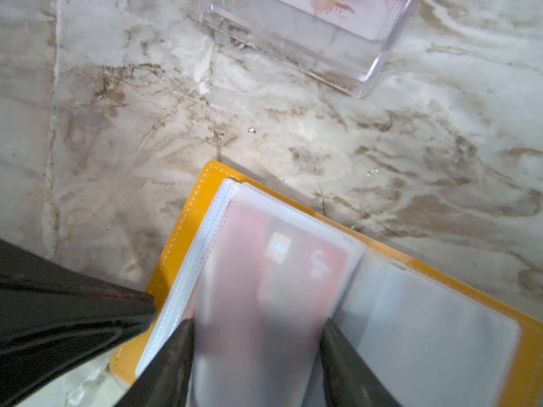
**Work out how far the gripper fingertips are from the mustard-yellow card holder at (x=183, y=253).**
The mustard-yellow card holder at (x=183, y=253) is 4.5 centimeters away.

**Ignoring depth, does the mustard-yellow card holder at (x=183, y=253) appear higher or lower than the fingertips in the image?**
The mustard-yellow card holder at (x=183, y=253) is higher in the image.

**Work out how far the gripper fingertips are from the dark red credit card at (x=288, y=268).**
The dark red credit card at (x=288, y=268) is 2.9 centimeters away.

